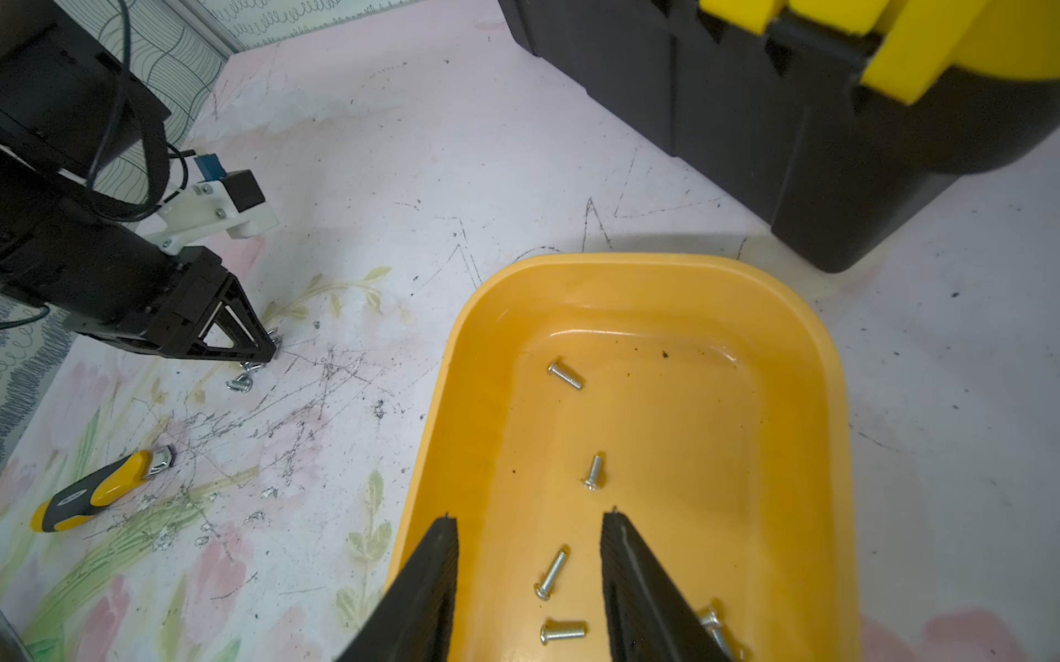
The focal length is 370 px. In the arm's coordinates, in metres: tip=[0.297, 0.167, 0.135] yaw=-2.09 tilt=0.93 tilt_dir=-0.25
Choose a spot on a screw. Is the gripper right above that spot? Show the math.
Screw: at (542, 589)
Spot straight below the gripper: (602, 519)
Offset right in the picture ≈ -0.032 m
Offset up in the picture ≈ -0.031 m
Picture right, in the arm's axes = (cos(yaw), sin(yaw)) = (cos(-2.09), sin(-2.09)) = (-0.496, -0.868)
Picture up, in the arm's axes = (-sin(yaw), cos(yaw)) = (0.868, -0.496)
Move = offset right × picture right + offset up × picture up = -0.032 × (-0.496, -0.868) + (-0.031) × (0.868, -0.496) = (-0.011, 0.043) m
New position = tip + move = (0.297, 0.167) + (-0.011, 0.043) = (0.286, 0.210) m
Distance to move = √((-0.011)² + 0.043²) = 0.044 m
Lined up (within 0.02 m)? 0.044 ≥ 0.02, so no
